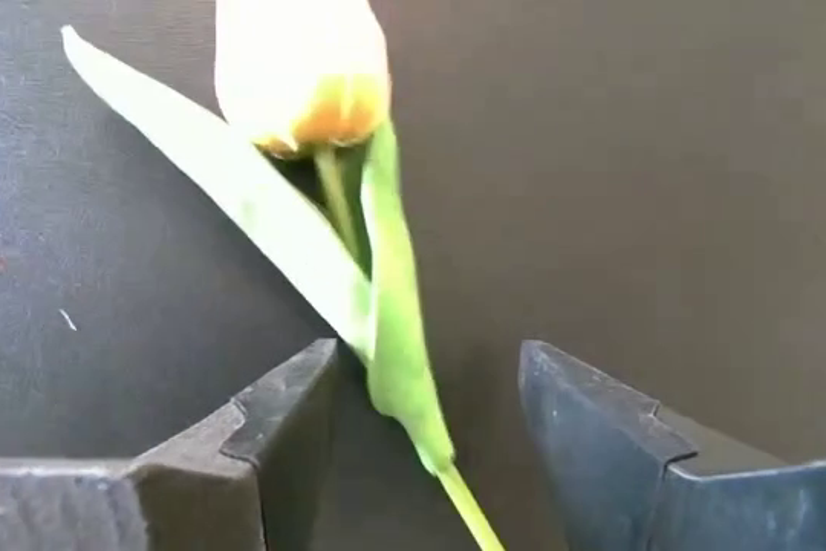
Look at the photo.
left or right from the jaws to the bloom = left
Cam view up-or-down from the tool axis for the bloom = up
